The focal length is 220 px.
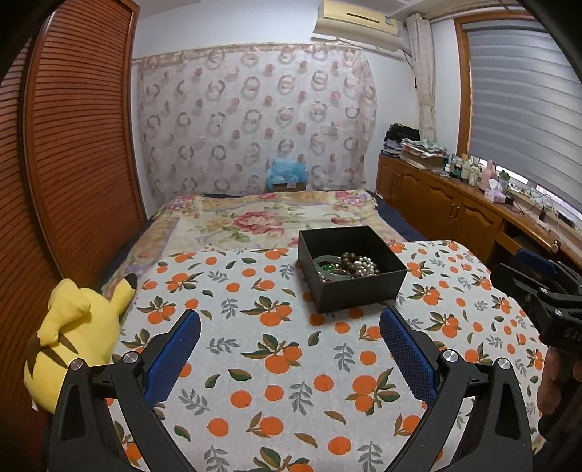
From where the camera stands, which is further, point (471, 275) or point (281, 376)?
point (471, 275)

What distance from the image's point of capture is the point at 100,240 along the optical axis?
27.97 inches

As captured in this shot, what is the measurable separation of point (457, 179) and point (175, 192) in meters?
2.54

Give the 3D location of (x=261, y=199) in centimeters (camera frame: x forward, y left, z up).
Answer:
(139.7, 18.8, 30.7)

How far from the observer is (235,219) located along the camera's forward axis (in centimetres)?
121.2

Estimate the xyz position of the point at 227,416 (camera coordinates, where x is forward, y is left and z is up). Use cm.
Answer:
(16.7, 6.2, -16.6)

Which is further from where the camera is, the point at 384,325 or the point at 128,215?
the point at 128,215

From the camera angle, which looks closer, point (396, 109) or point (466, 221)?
point (466, 221)

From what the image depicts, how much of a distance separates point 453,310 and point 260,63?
7.225 ft

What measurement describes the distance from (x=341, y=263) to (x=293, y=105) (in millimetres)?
1949

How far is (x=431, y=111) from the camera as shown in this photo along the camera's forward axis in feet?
5.02

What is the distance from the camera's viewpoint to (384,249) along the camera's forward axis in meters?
0.33

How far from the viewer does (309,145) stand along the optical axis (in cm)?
199.0

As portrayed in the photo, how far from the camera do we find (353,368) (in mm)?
217

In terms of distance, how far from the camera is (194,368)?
0.21m

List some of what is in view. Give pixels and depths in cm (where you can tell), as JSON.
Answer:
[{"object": "orange-print cloth", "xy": [277, 349], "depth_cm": 24.1}, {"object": "yellow plush toy", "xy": [72, 340]}]

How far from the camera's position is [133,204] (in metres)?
1.01

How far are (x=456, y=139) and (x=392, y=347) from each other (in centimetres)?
220.4
